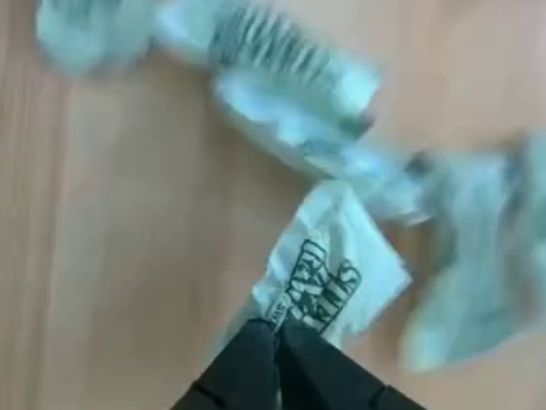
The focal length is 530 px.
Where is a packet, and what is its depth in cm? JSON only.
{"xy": [94, 16], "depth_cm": 13.0}
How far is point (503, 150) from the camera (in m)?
0.151
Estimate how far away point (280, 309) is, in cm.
11.6
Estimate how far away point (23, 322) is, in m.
0.127
